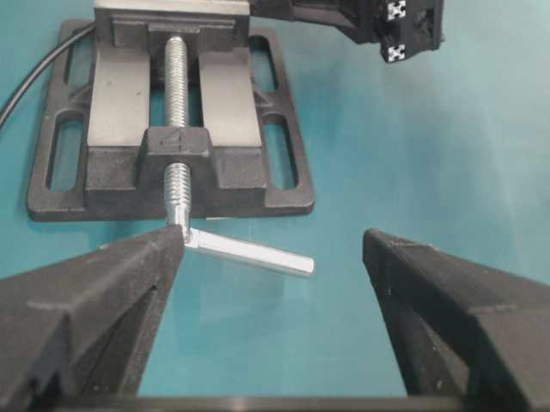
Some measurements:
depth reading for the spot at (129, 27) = 0.361 m.
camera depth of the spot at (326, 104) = 0.405 m.
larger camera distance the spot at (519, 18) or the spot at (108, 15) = The spot at (519, 18).
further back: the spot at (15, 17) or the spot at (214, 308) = The spot at (15, 17).
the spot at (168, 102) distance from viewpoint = 0.325 m.
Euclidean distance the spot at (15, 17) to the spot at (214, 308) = 0.300 m.
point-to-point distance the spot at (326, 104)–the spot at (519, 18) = 0.259 m.
